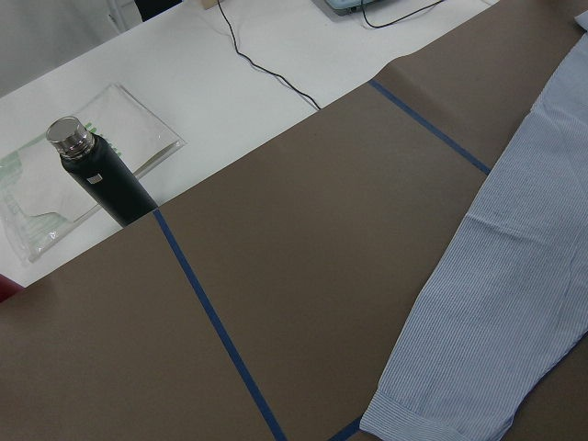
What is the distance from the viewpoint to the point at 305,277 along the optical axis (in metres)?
0.536

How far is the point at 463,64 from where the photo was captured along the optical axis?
68.2 centimetres

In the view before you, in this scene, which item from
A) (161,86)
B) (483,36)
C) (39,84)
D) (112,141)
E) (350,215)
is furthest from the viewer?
(39,84)

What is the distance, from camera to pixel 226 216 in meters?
0.608

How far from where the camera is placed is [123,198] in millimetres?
668

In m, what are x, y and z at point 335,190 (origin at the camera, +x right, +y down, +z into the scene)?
(0.058, -0.045, 0.597)

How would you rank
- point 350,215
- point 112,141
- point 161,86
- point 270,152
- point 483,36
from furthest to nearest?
point 161,86, point 112,141, point 483,36, point 270,152, point 350,215

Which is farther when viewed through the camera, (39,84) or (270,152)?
(39,84)

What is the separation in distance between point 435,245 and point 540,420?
0.690 feet

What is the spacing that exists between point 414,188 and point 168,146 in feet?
1.654

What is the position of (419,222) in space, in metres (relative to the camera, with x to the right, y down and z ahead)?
(0.160, 0.000, 0.548)

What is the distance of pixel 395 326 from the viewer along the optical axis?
0.484m

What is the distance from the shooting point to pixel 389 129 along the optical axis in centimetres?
64.0

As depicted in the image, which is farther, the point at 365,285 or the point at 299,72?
the point at 299,72

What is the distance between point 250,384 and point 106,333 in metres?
0.205

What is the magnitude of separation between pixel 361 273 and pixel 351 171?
0.526ft

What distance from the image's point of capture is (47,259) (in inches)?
29.51

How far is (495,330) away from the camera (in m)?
0.462

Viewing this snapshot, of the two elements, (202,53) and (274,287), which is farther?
(202,53)

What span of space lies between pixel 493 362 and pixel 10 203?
87.6 centimetres

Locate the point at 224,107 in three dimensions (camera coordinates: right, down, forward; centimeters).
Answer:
(-14.5, -24.1, 88.7)

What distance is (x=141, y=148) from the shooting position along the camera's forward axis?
2.801 ft

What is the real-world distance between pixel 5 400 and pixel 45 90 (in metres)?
0.778
